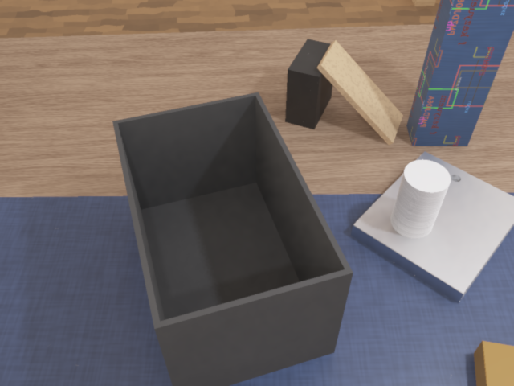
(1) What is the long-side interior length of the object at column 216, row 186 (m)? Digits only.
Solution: 0.20
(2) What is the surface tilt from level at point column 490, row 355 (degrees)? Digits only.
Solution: 0
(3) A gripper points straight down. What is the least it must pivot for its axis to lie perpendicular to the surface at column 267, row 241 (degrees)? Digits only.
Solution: 0
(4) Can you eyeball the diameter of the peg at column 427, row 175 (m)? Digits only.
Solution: 0.04
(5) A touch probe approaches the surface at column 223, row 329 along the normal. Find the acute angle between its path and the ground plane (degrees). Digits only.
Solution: 0
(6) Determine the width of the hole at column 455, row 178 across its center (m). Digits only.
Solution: 0.01
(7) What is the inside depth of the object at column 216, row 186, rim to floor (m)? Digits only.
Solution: 0.12
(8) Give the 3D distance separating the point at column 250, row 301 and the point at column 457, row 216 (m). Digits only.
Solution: 0.28
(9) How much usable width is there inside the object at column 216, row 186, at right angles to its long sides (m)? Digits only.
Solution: 0.13
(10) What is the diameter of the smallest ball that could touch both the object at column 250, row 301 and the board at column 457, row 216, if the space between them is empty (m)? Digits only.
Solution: 0.07
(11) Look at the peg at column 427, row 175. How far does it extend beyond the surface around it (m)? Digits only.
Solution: 0.07
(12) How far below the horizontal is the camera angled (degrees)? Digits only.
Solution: 48
